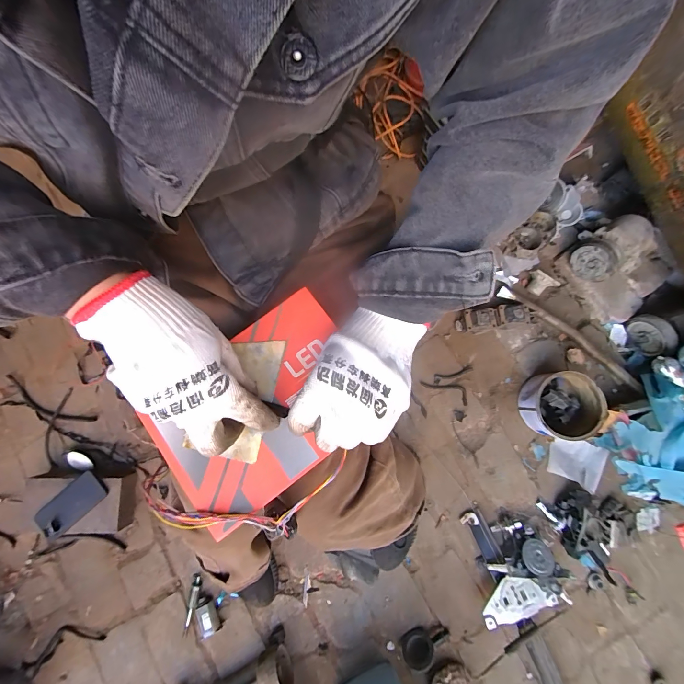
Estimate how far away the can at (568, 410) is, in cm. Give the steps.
Opposite edges: (517, 405), (608, 405)
Actual size across the line of sight: about 21.7 cm
Apparent size = 608 - 517 = 91 px
Focal length: about 330 px
Distance from the camera = focal length * actual size / apparent size = 330 * 21.7 / 91 = 78.7 cm
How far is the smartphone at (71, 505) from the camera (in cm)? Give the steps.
Opposite edges: (41, 530), (100, 479)
Actual size across the line of sight: about 17.6 cm
Apparent size = sqrt((100 - 41)^2 + (530 - 479)^2) = 78 px
Distance from the camera = focal length * actual size / apparent size = 330 * 17.6 / 78 = 74.5 cm
